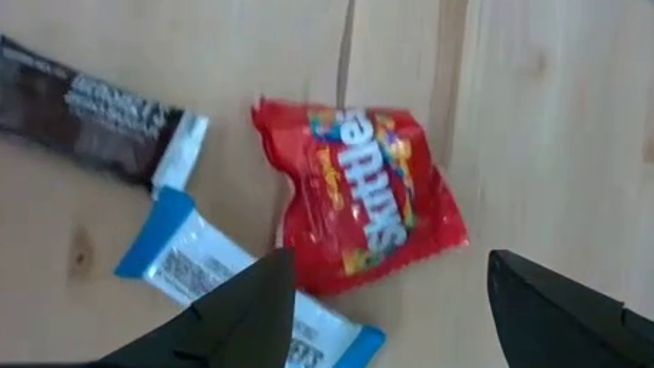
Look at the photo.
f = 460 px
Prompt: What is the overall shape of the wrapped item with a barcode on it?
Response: It is a long, narrow rectangular bar.

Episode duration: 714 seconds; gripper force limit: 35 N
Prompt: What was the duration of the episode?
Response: The episode lasted 714 seconds.

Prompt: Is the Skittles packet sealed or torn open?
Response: The Skittles packet looks sealed.

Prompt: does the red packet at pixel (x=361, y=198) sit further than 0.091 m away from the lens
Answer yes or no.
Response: yes

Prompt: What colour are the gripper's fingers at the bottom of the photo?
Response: Black

